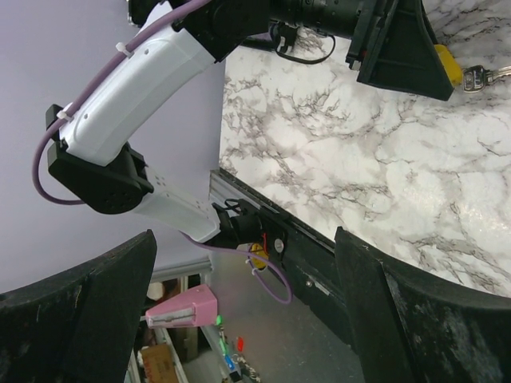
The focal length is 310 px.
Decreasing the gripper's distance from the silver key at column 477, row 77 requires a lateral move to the right.
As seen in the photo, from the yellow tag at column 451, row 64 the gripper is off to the left.
